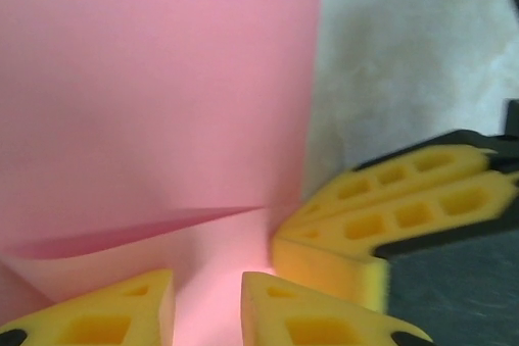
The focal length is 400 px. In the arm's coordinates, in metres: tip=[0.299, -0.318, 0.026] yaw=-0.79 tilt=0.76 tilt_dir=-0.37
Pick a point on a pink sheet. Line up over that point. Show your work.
Pink sheet: at (132, 33)
Spot straight below the gripper: (178, 270)
Error right in the picture ≈ -0.011 m
Error up in the picture ≈ 0.059 m
Picture right, in the arm's axes = (cos(yaw), sin(yaw)) = (cos(-0.79), sin(-0.79)) = (0.704, -0.710)
Picture up, in the arm's axes = (-sin(yaw), cos(yaw)) = (0.710, 0.704)
Move = error right × picture right + error up × picture up = -0.011 × (0.704, -0.710) + 0.059 × (0.710, 0.704) = (0.034, 0.049) m
Goal = tip + move = (0.299, -0.318) + (0.034, 0.049) = (0.333, -0.269) m
Distance to move = √(0.034² + 0.049²) = 0.060 m
Lined up before the move (within 0.02 m)? 0.060 ≥ 0.02, so no
